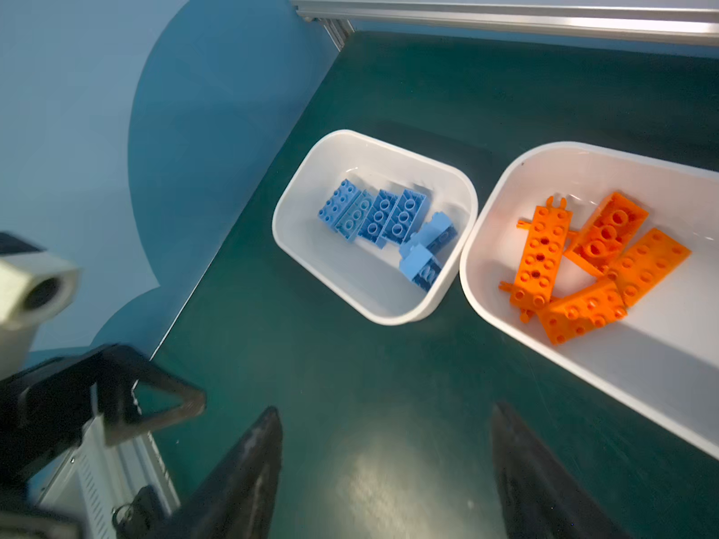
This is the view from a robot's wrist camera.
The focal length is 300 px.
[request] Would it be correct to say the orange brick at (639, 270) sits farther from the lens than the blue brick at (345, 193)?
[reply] no
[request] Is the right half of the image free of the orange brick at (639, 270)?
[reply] no
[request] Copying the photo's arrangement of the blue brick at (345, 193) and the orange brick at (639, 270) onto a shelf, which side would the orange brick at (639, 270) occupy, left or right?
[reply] right
